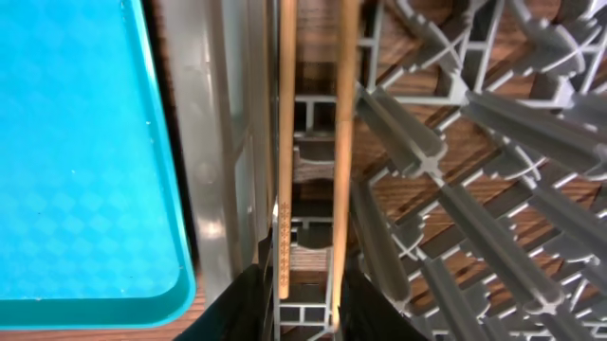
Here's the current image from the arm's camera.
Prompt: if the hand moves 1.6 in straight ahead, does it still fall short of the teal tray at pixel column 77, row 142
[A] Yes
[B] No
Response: [A]

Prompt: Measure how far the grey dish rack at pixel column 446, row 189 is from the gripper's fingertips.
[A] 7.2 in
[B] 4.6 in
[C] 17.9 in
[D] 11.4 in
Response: [B]

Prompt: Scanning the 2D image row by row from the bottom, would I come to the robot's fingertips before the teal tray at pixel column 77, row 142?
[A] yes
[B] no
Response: [A]

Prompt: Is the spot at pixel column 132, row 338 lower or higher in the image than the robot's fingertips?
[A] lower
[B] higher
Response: [A]

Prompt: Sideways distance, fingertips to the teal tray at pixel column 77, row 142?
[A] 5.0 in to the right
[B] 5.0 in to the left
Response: [B]

